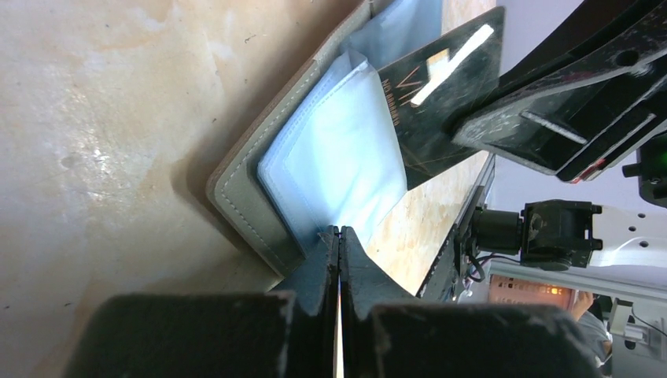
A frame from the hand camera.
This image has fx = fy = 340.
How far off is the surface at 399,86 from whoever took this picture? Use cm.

Approximately 13.3 cm.

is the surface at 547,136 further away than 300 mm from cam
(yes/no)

No.

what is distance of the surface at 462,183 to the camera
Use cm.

Approximately 44.8 cm.

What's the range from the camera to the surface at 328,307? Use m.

Approximately 0.068 m.

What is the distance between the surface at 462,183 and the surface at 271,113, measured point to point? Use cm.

Approximately 39.0 cm.

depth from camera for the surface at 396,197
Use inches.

Approximately 6.9 in.

